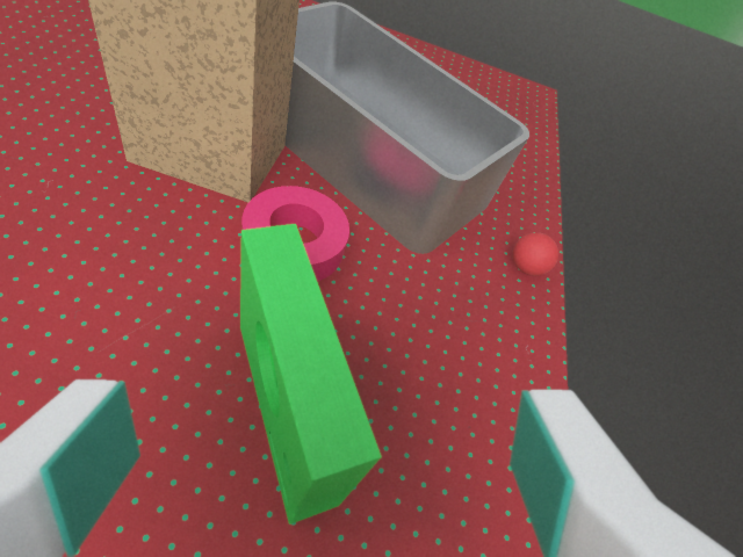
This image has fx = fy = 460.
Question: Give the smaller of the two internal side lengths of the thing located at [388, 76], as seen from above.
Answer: 9 cm

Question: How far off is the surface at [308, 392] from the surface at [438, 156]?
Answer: 26 cm

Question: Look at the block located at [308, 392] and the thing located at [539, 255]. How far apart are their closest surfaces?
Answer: 16 cm

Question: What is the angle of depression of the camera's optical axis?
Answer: 51 deg

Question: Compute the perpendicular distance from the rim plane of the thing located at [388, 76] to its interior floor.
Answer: 6 cm

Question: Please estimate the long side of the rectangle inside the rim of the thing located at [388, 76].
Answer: 18 cm

